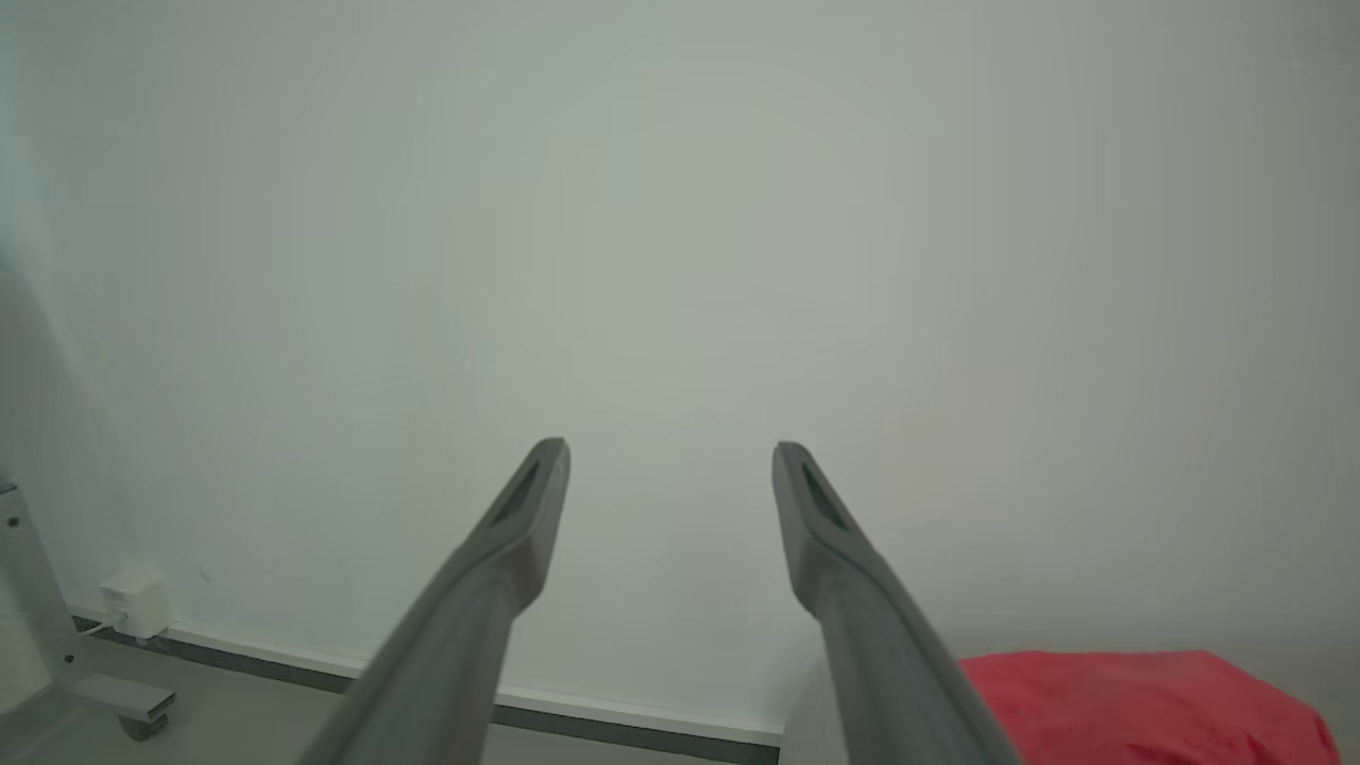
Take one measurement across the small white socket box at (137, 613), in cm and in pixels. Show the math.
Real span ≈ 12.6 cm
Edge pixels: (133, 566), (141, 644)
Span in pixels = √((141 - 133)² + (644 - 566)²) = 78 px
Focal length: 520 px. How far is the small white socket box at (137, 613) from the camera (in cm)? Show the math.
Distance from the camera = focal length × real span / span in pixels = 520 × 12.6 / 78 = 84.0 cm
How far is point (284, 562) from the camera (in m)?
0.741
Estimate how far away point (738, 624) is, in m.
0.628
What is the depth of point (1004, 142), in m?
0.435
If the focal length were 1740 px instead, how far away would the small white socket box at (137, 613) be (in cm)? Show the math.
Distance from the camera = focal length × real span / span in pixels = 1740 × 12.6 / 78 = 281.1 cm
